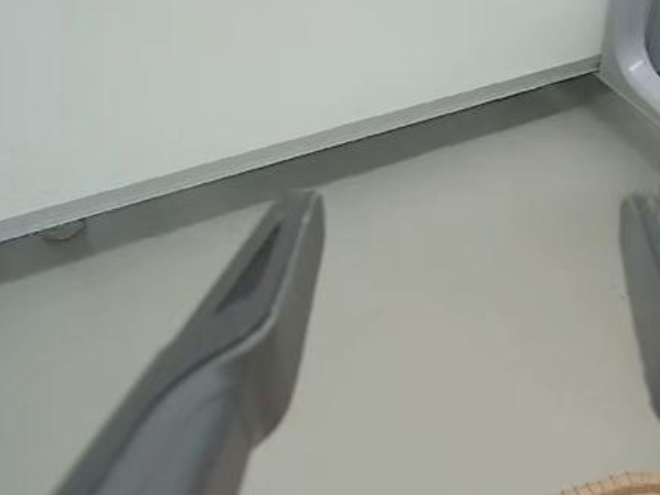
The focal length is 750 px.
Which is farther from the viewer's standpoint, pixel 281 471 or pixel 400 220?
pixel 400 220

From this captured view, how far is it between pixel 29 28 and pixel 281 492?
36.3 cm

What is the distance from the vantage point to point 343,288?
65.2 cm

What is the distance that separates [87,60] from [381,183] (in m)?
0.301

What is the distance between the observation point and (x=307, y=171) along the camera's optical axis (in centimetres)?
76.3

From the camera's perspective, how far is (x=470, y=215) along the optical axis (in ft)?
2.299

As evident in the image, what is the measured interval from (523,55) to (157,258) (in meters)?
0.397

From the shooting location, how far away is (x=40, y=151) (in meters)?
0.601

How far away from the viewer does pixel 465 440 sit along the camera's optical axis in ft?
1.780

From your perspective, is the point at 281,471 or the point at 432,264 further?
the point at 432,264

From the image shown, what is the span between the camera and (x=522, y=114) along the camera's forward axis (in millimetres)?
804

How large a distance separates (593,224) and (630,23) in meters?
0.217

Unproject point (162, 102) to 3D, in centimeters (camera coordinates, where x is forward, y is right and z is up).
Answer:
(60.9, -13.1, 11.6)

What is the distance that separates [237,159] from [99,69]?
0.144m

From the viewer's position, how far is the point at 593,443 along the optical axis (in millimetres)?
528

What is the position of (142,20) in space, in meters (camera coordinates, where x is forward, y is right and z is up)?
(0.560, -0.136, 0.168)

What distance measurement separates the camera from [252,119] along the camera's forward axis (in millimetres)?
649

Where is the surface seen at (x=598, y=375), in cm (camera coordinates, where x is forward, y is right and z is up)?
(56.7, 20.9, -10.1)

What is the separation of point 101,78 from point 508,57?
1.218 ft

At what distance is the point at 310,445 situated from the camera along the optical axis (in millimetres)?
554
